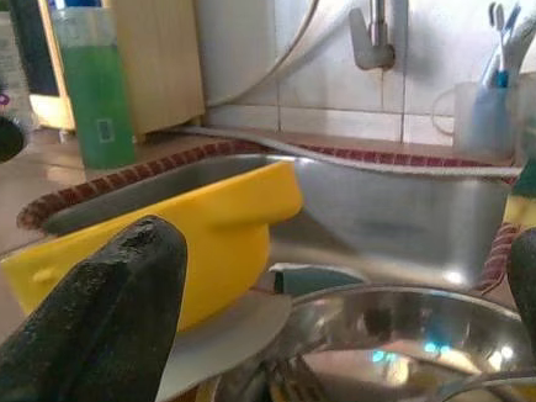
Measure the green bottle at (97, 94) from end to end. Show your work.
True size ≈ 16.7 cm
Edge pixels: (80, 8), (112, 167)
Apparent size = √((112 - 80)² + (167 - 8)²) = 162 px
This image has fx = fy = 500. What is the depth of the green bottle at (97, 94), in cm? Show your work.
Distance from the camera = focal length · true size / apparent size = 500 · 16.7 / 162 = 51.5 cm
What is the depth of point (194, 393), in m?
0.211
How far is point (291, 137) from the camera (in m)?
0.680
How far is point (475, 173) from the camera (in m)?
0.502
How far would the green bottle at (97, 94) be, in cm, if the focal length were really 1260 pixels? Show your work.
Distance from the camera = focal length · true size / apparent size = 1260 · 16.7 / 162 = 129.9 cm
